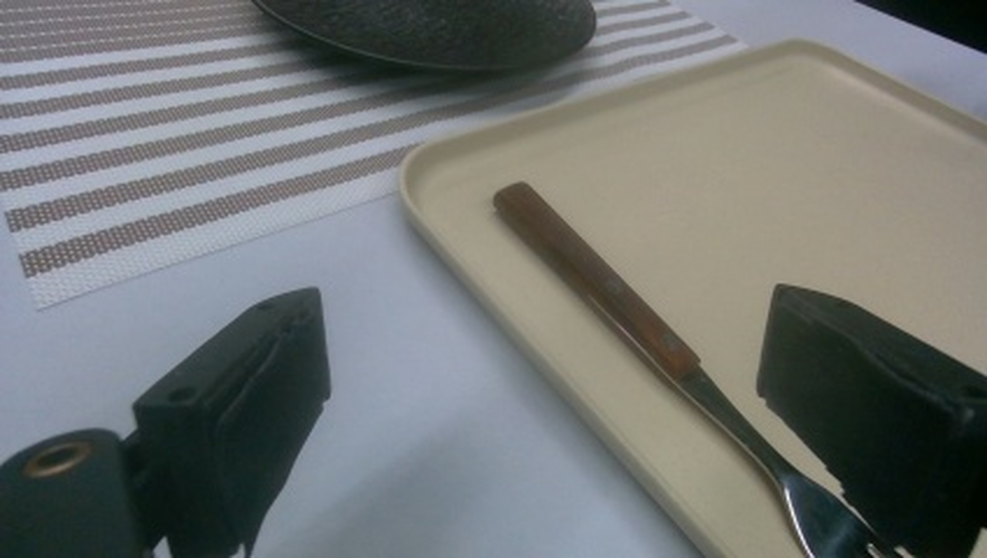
If you measured from the camera, would the fork seen at column 834, row 535 or the striped placemat seen at column 196, row 133 be closer? The fork is the nearer one.
Please compute the straight-line distance between the tray seen at column 767, row 168 and the striped placemat seen at column 196, row 133. (in centimeters) Around 28 cm.
